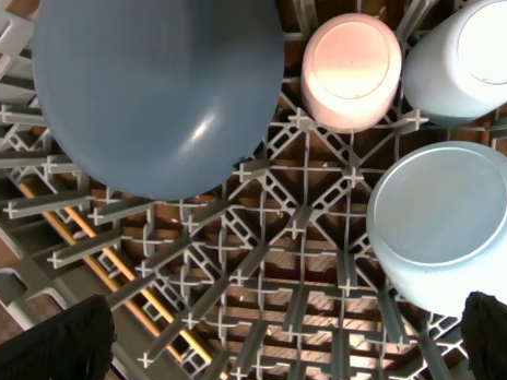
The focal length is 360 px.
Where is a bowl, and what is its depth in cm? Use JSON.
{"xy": [160, 69], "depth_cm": 21.8}
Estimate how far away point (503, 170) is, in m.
0.204
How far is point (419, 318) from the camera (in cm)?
32.0
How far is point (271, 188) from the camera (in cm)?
31.9
